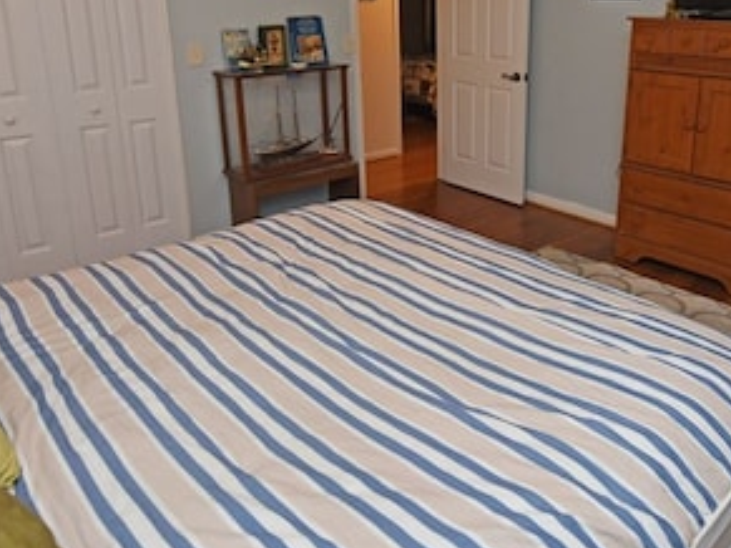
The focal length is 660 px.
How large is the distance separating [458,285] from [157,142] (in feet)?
7.91

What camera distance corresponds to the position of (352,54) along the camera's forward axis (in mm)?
4178

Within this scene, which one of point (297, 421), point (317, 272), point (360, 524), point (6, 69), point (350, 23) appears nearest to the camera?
point (360, 524)

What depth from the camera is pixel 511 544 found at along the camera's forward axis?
108 cm

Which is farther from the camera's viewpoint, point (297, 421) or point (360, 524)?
point (297, 421)

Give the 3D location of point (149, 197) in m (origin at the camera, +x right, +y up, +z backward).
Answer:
(-1.15, 0.45, -3.80)

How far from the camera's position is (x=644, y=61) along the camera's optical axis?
3.09 m

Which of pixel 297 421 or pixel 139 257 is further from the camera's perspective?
pixel 139 257

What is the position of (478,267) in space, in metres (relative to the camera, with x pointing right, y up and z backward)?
(0.35, 0.03, -2.00)

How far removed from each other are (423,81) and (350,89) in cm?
302

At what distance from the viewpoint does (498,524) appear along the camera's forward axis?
1111 millimetres

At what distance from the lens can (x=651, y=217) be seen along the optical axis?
3.32m

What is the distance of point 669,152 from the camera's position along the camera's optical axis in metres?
3.13

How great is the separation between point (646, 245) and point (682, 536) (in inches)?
97.9

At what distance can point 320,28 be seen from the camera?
156 inches

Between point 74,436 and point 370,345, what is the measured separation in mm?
623

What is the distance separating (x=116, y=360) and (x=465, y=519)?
37.4 inches

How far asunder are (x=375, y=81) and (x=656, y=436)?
4.76 metres

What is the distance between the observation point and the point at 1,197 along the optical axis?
3.41 metres

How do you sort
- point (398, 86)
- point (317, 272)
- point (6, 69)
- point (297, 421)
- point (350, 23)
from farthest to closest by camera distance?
point (398, 86) > point (350, 23) > point (6, 69) > point (317, 272) > point (297, 421)

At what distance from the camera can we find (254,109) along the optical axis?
13.1 feet

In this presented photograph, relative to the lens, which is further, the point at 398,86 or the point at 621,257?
the point at 398,86

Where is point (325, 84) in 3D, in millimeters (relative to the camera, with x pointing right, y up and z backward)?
(-235, 1207, -4082)
